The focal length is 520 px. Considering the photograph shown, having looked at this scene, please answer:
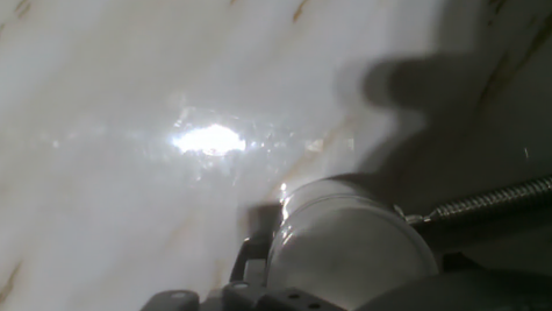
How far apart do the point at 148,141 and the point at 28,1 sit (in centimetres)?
9.7

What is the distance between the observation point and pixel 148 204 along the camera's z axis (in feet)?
0.918

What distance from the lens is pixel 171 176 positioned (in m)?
0.279

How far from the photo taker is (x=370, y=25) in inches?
10.78

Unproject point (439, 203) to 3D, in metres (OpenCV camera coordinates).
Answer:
(0.085, 0.025, 0.276)

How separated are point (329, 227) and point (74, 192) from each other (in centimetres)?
15.9

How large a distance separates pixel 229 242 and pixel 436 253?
109mm

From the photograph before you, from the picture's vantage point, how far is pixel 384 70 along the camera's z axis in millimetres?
275

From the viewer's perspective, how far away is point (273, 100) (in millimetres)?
276

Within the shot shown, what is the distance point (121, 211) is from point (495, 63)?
8.30 inches

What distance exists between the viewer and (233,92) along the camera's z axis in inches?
10.87

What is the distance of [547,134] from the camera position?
276 millimetres

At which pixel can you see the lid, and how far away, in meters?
(345, 247), 0.181 meters

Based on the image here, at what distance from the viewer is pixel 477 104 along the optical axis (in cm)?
27.5

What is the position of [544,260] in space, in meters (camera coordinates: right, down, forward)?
(0.140, 0.055, 0.280)
